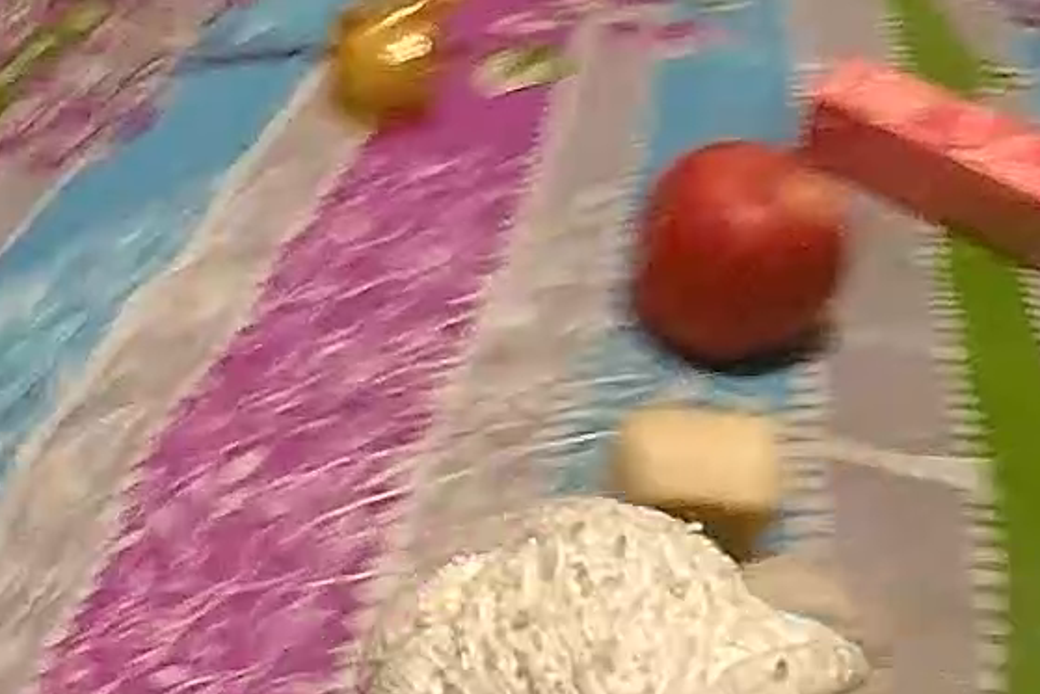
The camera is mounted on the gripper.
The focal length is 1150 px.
<question>Does the right side of the frame lie nearer to the red apple than the left side does?</question>
<answer>yes</answer>
<question>Tapping the red apple on its left edge sends it which way, away from the centre or toward the centre of the image?</question>
<answer>away from the centre</answer>
